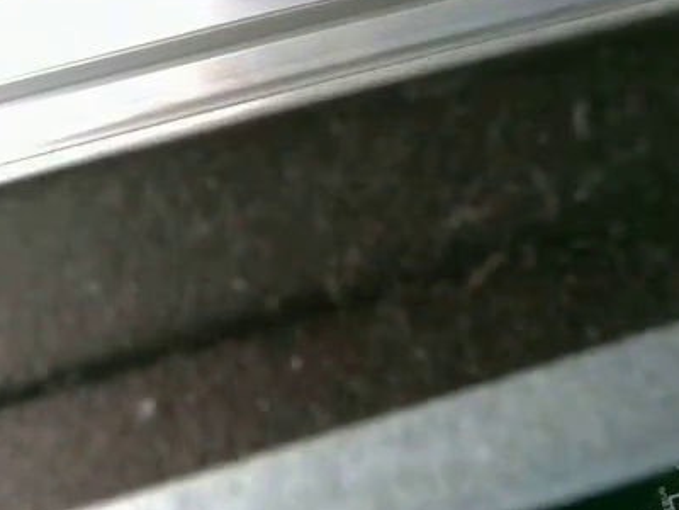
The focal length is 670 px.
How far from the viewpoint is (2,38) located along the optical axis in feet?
0.67

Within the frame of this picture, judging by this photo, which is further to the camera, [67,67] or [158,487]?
[67,67]

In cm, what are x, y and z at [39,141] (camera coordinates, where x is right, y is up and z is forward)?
(-9.0, 3.4, 19.9)

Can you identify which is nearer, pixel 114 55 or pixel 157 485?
pixel 157 485

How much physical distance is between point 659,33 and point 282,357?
0.02 m

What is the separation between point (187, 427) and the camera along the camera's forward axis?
26mm

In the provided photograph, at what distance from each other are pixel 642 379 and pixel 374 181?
0.045ft

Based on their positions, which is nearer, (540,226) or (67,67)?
(540,226)

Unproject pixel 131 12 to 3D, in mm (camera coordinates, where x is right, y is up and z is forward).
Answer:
(-65, 76, 208)

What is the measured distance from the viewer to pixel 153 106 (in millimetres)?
204

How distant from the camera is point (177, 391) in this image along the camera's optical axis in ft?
0.09

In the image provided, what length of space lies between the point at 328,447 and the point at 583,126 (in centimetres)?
1.7

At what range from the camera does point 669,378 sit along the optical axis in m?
0.03

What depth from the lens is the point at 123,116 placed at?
20.3 cm

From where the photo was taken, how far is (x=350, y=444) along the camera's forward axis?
1.05 inches

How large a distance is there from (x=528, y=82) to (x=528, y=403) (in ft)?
0.04

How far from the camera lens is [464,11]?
0.703 ft

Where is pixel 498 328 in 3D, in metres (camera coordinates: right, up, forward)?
(0.006, -0.003, 0.028)

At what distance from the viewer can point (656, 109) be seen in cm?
2.8
